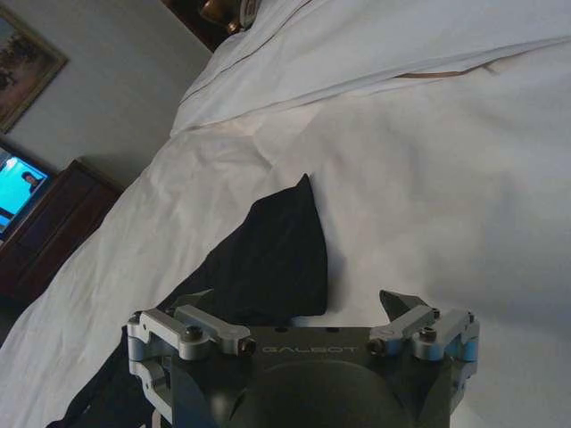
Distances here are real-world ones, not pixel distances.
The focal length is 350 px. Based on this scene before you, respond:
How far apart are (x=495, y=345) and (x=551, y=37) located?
0.201 meters

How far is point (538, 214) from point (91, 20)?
3658 millimetres

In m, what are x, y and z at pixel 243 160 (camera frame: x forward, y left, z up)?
(0.637, 0.070, 0.101)

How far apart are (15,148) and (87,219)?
90.1cm

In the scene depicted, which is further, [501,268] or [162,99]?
[162,99]

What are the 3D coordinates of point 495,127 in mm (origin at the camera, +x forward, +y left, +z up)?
(260, -161, 67)

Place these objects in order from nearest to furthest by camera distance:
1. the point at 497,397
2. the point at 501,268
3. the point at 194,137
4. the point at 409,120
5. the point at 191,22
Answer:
the point at 497,397 < the point at 501,268 < the point at 409,120 < the point at 194,137 < the point at 191,22

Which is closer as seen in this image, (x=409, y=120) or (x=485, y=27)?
(x=485, y=27)

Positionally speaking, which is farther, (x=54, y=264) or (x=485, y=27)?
(x=54, y=264)

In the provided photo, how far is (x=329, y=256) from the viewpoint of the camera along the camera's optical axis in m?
0.319

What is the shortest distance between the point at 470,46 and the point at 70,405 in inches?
25.40

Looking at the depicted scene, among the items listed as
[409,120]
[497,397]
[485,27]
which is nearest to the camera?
[497,397]

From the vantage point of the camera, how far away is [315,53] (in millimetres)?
455

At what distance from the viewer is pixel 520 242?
204 mm

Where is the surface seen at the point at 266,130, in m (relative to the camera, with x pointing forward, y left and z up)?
(0.698, 0.030, 0.172)

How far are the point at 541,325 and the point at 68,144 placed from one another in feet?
11.687

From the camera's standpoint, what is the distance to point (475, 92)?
0.300 metres

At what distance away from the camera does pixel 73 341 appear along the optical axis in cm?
69.7

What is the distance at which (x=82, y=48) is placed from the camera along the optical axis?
9.680 ft

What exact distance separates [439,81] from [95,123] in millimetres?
3376

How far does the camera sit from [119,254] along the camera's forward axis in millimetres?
853

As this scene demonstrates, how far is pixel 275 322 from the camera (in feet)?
1.006

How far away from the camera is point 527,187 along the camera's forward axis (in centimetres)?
21.7
